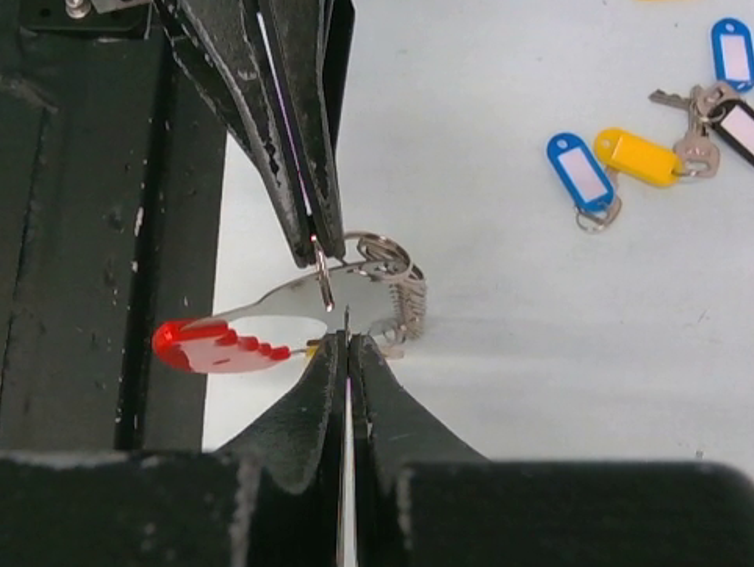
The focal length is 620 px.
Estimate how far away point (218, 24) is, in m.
0.121
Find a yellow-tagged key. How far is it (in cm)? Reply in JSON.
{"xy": [626, 152], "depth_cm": 33.3}
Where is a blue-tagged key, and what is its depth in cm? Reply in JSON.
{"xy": [734, 58], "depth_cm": 34.8}
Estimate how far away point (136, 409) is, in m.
0.308
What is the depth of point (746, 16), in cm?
35.9
